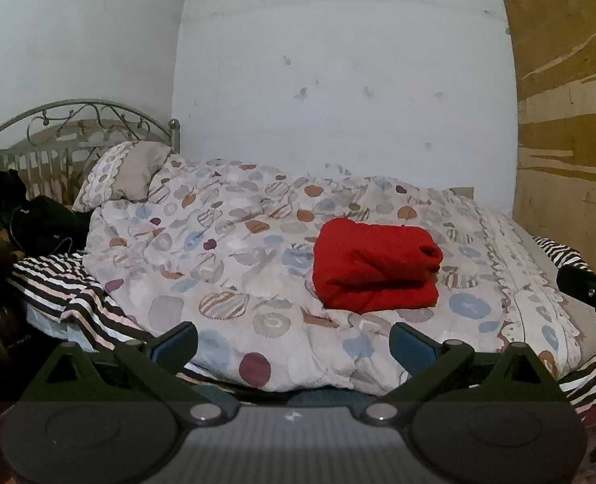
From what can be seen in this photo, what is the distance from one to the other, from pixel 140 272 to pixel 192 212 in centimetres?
31.4

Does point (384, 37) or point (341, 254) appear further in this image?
point (384, 37)

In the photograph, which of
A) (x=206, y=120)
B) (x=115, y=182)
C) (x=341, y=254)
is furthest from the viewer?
(x=206, y=120)

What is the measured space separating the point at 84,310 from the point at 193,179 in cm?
64.9

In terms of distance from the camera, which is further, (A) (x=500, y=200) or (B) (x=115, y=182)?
(A) (x=500, y=200)

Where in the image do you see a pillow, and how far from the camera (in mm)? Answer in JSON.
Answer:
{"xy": [127, 174], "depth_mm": 909}

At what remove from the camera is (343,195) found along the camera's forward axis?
911 mm

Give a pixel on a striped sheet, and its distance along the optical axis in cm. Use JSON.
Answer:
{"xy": [60, 283], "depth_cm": 52.7}

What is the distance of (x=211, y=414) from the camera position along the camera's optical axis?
0.055 metres

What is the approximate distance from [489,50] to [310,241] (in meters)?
1.806

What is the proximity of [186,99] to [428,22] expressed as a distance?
1.748m

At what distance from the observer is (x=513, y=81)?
131.8 centimetres

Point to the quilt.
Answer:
(226,255)

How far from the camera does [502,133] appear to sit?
1440mm

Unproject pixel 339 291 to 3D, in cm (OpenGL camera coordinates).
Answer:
(5.9, -7.0, -41.6)

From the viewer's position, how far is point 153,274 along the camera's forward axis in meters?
0.544

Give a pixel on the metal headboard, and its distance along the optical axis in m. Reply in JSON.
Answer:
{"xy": [72, 133], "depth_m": 1.122}

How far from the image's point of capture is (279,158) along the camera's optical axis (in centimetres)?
185.6

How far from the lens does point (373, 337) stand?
0.359 m

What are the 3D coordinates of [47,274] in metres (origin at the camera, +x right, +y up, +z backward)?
(-0.632, -0.075, -0.557)

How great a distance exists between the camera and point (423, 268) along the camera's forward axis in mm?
415
